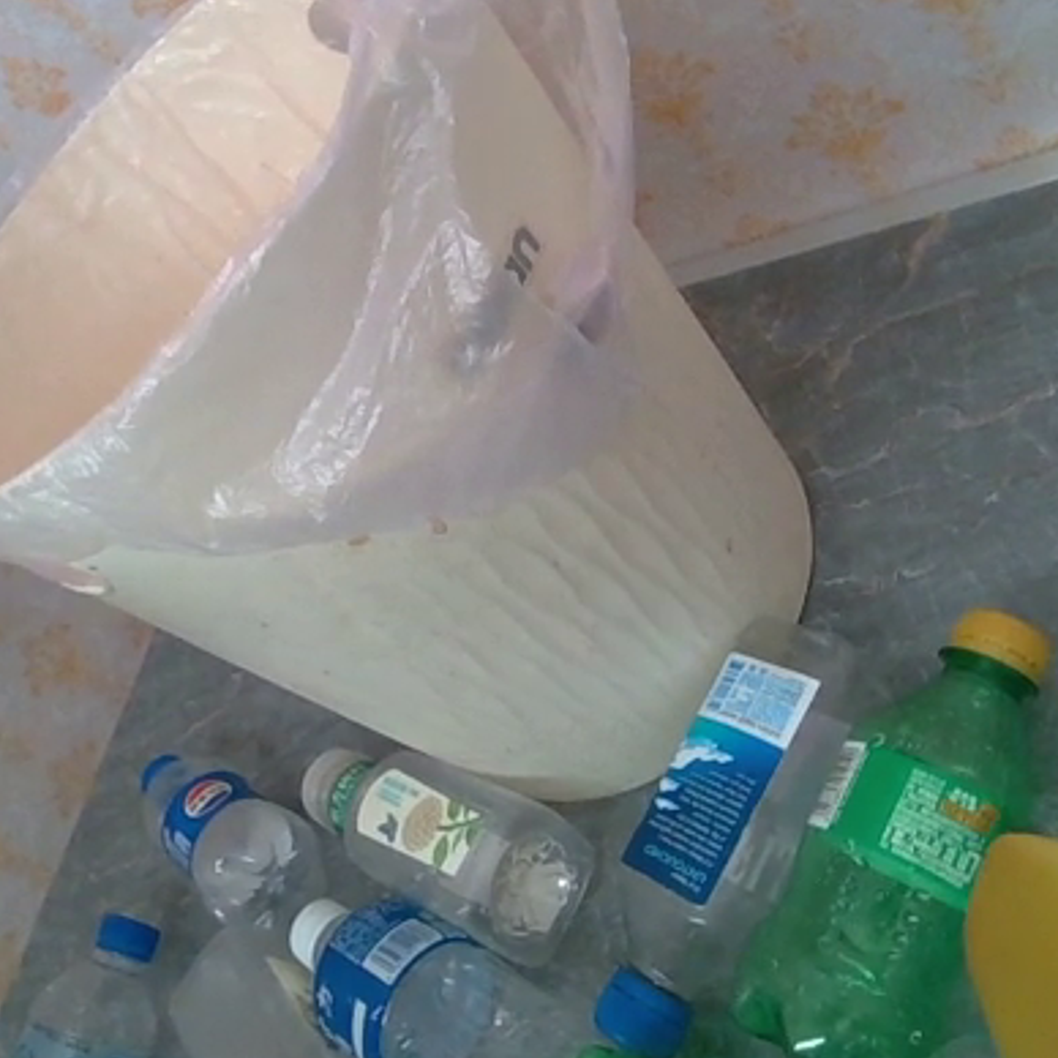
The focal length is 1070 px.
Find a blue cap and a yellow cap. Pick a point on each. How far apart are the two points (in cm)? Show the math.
Blue cap: pixel (644, 1018), depth ≈ 36.5 cm
Yellow cap: pixel (996, 636), depth ≈ 35.3 cm
Difference across the image ≈ 17.6 cm
Depth difference = 36.5 - 35.3 = 1.2 cm
Distance = √(difference across the image² + depth difference²) = √(17.6² + 1.2²) = 17.6 cm
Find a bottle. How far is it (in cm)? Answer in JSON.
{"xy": [849, 977], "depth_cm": 32.0}
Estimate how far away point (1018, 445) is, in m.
0.432
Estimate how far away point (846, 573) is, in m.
0.451
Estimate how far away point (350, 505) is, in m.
0.281
